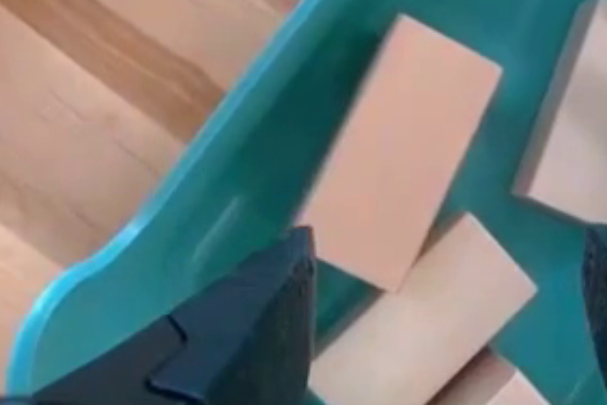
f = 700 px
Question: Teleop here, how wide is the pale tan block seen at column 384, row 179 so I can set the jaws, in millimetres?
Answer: around 29 mm

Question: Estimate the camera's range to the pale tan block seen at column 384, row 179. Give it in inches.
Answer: around 6.5 in

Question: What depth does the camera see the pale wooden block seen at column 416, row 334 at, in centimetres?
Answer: around 17.6 cm

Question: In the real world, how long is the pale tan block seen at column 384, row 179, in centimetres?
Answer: around 6.0 cm

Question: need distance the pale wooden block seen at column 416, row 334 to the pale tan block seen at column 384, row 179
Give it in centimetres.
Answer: around 4.2 cm

